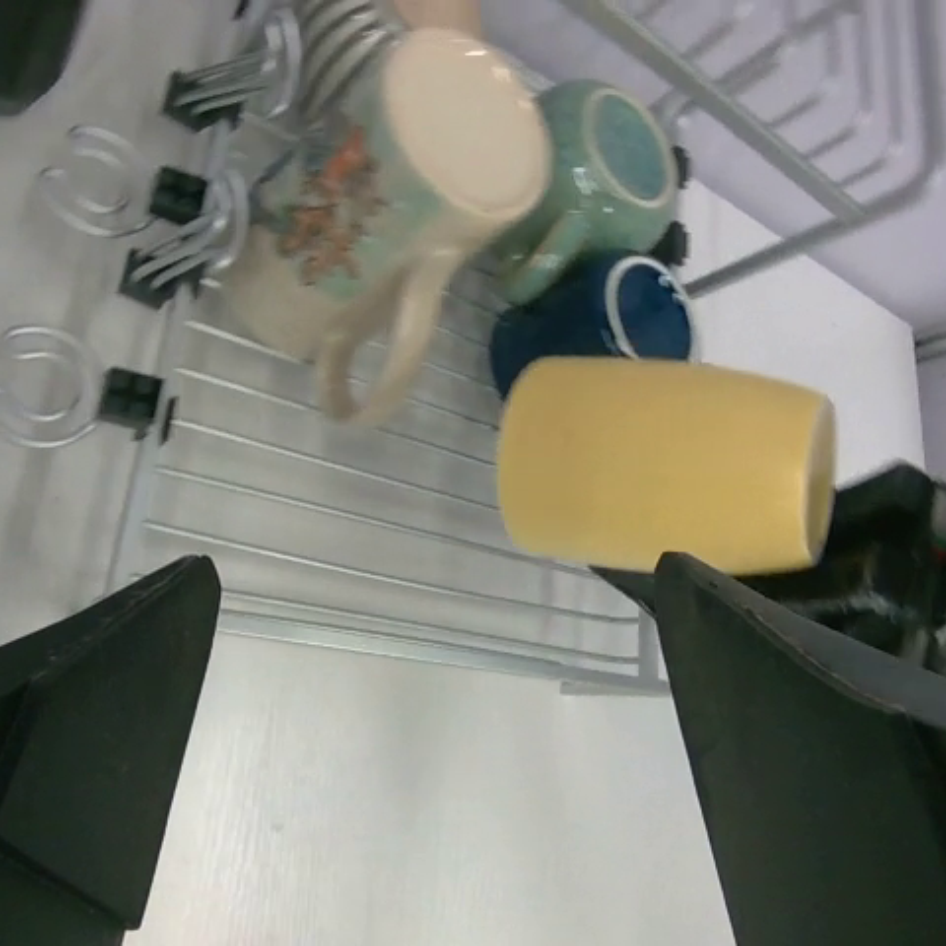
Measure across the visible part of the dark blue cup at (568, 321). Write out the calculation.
Physical size: about 10.6 cm
Opposite edges: (492, 338), (683, 297)
Size in pixels = sqrt((683 - 492)^2 + (338 - 297)^2) = 195 px
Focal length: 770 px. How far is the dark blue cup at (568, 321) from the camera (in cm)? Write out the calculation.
Distance from the camera = focal length * physical size / size in pixels = 770 * 10.6 / 195 = 41.9 cm
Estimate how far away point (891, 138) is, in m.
0.62
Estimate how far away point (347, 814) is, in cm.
39.2
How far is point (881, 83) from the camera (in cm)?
57.4
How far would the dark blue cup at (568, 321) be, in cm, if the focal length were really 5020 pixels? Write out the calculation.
Distance from the camera = focal length * physical size / size in pixels = 5020 * 10.6 / 195 = 272.9 cm
